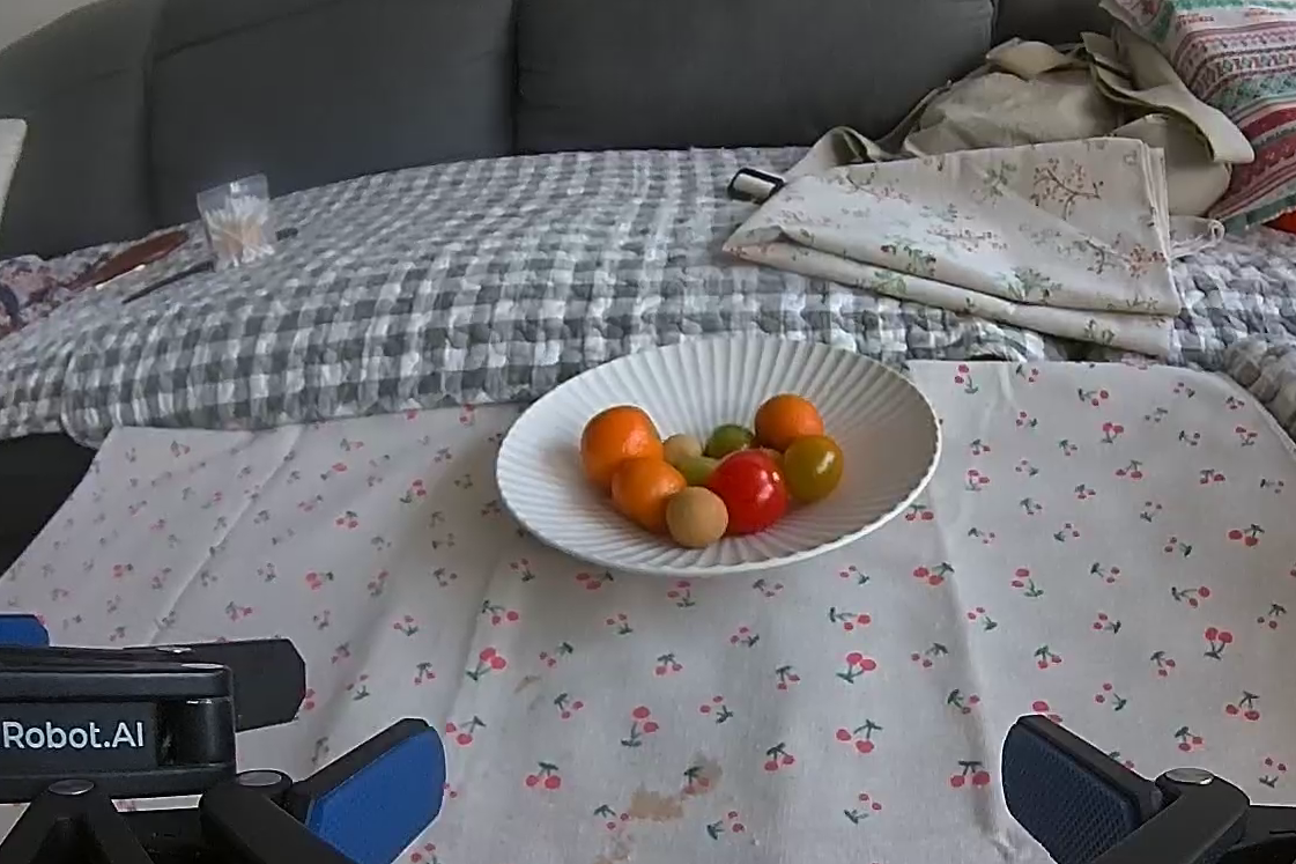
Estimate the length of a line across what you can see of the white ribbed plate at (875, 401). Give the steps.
Physical span ≈ 21.5 cm
Edges: (496, 482), (941, 431)
Span in pixels = sqrt((941 - 496)^2 + (482 - 431)^2) = 448 px
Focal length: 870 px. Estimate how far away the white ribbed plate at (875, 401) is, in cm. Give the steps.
Depth = focal length * physical span / span in pixels = 870 * 21.5 / 448 = 41.8 cm
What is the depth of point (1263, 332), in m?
0.501
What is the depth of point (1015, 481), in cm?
43.3
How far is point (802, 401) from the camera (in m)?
0.432
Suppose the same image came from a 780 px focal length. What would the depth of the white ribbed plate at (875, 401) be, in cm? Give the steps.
Depth = focal length * physical span / span in pixels = 780 * 21.5 / 448 = 37.4 cm
